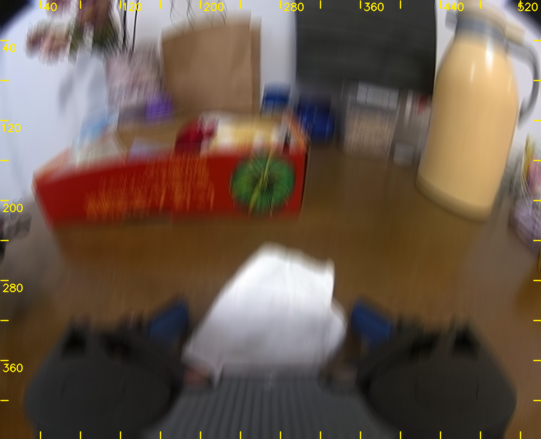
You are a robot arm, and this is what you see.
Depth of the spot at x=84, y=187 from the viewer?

0.205 meters

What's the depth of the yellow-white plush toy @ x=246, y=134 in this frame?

0.229 meters

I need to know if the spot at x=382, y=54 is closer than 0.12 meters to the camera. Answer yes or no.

no

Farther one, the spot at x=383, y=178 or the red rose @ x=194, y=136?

the spot at x=383, y=178

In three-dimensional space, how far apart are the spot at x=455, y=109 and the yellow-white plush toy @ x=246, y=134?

0.267 meters

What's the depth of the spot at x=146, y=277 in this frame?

0.178 meters

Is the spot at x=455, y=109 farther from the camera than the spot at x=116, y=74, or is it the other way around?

the spot at x=116, y=74

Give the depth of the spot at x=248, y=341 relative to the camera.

0.120 meters

